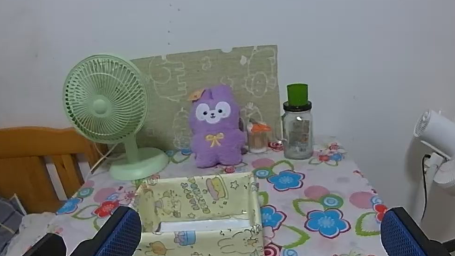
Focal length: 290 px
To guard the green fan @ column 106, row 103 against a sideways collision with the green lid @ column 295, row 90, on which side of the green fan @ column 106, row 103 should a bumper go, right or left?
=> Right.
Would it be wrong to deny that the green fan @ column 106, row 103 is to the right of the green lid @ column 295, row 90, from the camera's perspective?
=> No.
